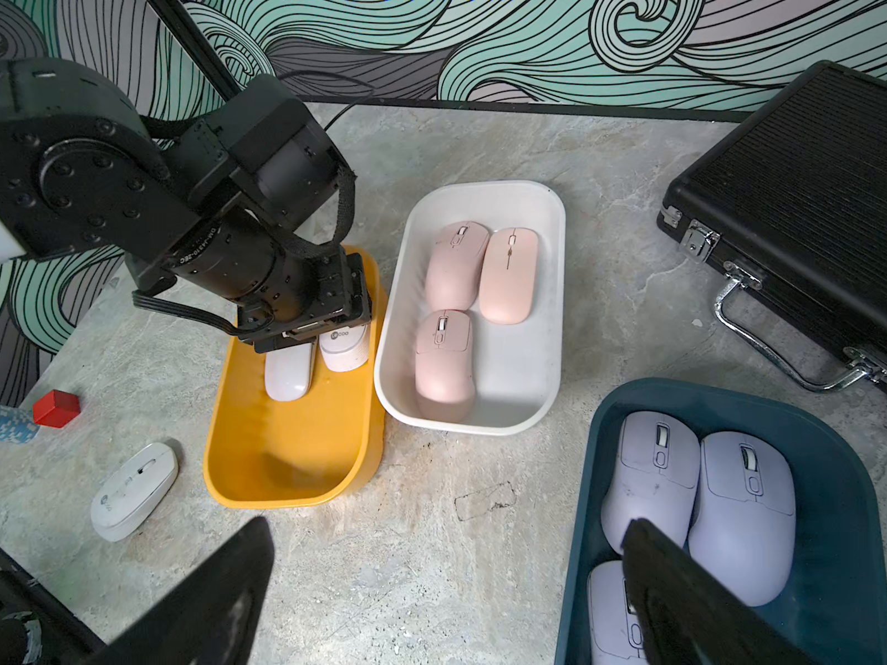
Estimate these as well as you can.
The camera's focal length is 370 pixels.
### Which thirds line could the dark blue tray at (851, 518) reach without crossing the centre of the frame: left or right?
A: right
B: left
A

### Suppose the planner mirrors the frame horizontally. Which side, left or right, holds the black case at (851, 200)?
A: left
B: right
A

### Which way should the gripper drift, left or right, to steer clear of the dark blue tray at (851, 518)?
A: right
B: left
B

